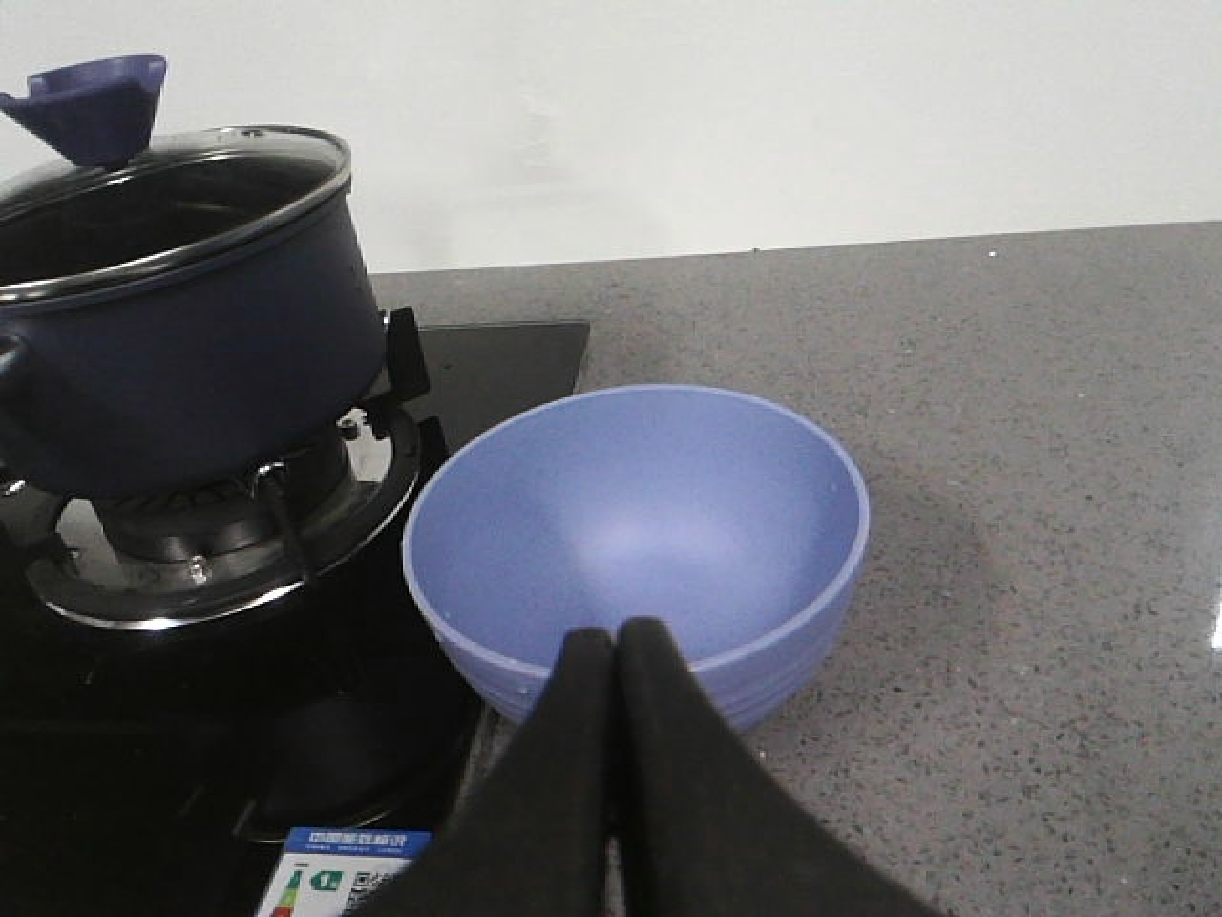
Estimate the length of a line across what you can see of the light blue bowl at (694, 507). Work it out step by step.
Actual span: about 14.1 cm
Edges: (403, 547), (859, 562)
Span in the image = sqrt((859 - 403)^2 + (562 - 547)^2) = 456 px
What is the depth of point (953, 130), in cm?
60.5
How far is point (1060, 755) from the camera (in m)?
0.295
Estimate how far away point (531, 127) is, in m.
0.613
